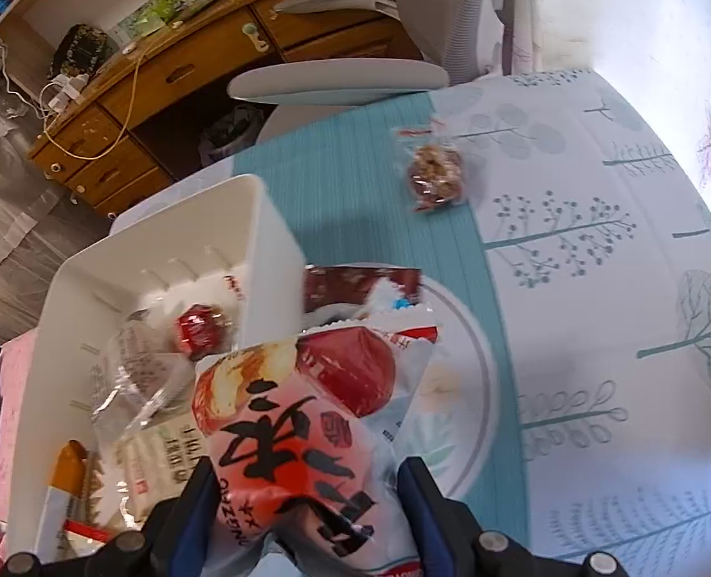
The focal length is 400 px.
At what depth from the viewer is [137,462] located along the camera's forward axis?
223mm

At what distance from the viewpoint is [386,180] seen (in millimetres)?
333

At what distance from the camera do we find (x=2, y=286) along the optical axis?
1.138m

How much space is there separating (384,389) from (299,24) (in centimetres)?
96.6

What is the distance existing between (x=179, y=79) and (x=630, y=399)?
1.087 meters

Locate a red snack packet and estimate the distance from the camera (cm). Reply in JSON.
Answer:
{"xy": [302, 441], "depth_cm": 8.5}

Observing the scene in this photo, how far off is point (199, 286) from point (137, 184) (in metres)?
1.009

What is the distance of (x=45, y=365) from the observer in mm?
267

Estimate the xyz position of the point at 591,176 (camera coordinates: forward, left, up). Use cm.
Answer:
(27.5, -19.5, 10.1)

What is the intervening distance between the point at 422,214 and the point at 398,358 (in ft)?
0.660

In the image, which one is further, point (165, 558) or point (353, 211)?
point (353, 211)

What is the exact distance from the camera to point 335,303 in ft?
0.869

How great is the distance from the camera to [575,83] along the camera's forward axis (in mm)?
334

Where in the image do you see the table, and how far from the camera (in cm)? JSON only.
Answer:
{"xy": [630, 369], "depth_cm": 19.8}

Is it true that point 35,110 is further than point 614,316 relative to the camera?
Yes

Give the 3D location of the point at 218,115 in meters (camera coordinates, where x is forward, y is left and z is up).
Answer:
(1.392, 0.509, 0.707)

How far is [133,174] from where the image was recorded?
107.1cm

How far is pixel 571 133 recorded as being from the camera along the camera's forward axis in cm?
30.2

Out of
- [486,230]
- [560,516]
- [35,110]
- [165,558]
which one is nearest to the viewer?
[165,558]
